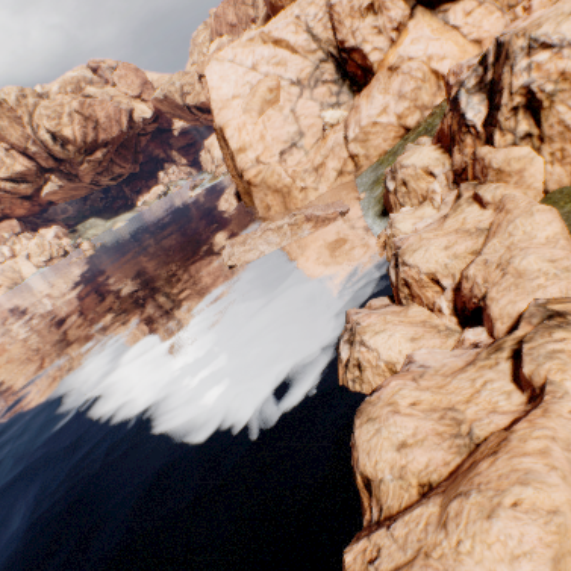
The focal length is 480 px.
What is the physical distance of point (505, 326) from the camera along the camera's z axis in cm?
1618

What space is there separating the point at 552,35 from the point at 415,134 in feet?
84.1

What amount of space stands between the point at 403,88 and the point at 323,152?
11.6 metres

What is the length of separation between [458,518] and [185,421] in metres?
20.4

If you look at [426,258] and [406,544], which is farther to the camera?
[426,258]

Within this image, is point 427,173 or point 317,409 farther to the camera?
point 427,173

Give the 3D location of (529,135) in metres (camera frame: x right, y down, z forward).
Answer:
(12.16, -7.45, 23.98)

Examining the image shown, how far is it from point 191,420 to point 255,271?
752 inches

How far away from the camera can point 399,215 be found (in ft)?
103

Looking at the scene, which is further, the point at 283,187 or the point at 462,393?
the point at 283,187

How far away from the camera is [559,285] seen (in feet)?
52.3

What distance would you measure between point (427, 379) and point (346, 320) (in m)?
11.1

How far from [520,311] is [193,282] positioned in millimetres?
38874

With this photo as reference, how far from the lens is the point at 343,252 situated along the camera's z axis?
122 feet

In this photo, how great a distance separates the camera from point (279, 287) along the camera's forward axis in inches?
1473

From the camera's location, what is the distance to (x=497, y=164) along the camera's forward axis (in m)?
24.3

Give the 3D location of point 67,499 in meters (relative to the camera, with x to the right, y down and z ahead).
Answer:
(-11.68, 11.47, 26.10)

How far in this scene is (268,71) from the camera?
63.6 metres

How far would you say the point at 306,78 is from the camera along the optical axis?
63.2 metres

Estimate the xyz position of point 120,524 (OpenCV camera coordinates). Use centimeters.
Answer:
(-746, 1085, 2197)

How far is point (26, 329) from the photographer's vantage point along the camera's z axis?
7395 centimetres

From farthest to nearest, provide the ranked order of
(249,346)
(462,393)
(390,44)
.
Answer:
(390,44) → (249,346) → (462,393)

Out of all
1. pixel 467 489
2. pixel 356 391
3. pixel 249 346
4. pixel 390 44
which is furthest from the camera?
pixel 390 44
